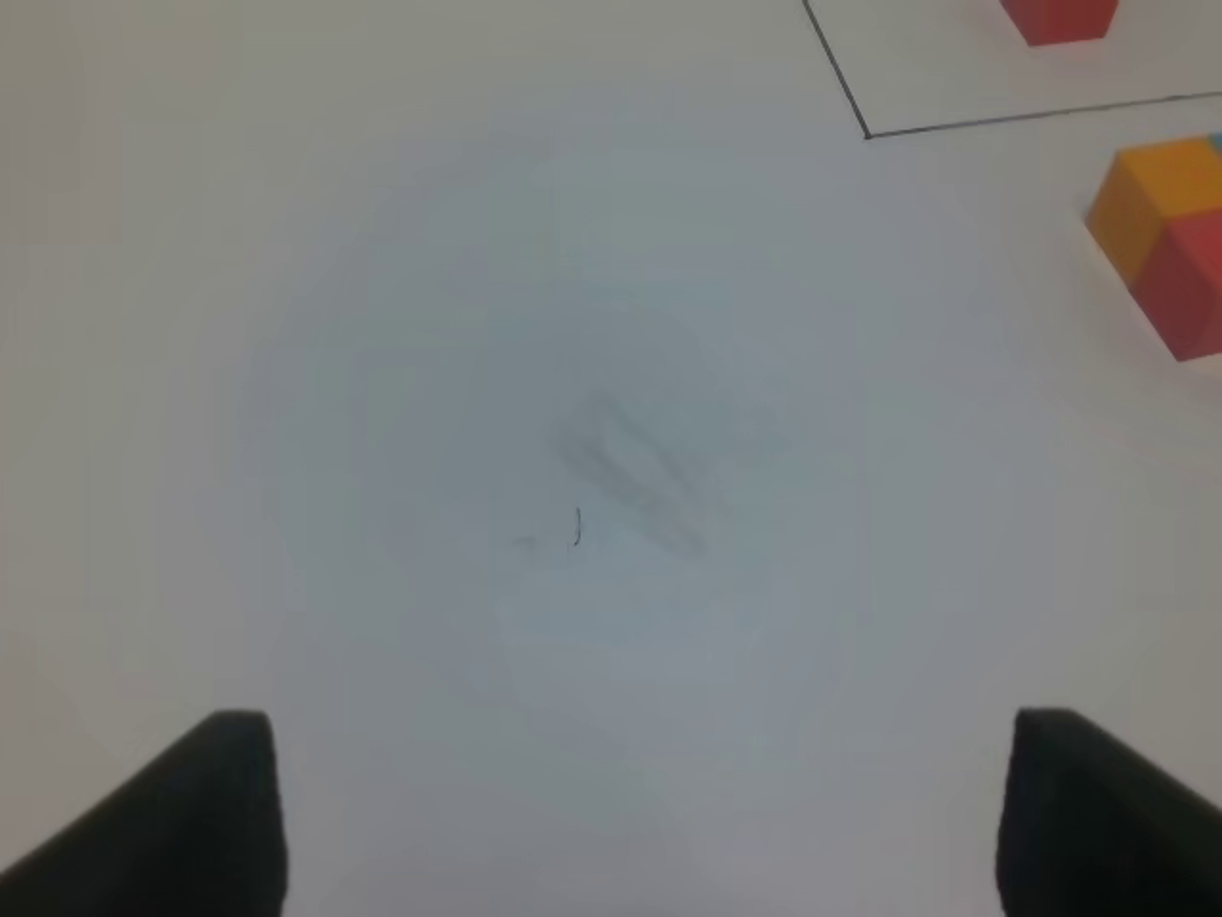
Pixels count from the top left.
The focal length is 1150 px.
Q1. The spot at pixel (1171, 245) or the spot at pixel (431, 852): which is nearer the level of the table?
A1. spot at pixel (431, 852)

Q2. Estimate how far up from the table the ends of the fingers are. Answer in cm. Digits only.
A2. 23

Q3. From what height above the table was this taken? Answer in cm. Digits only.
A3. 35

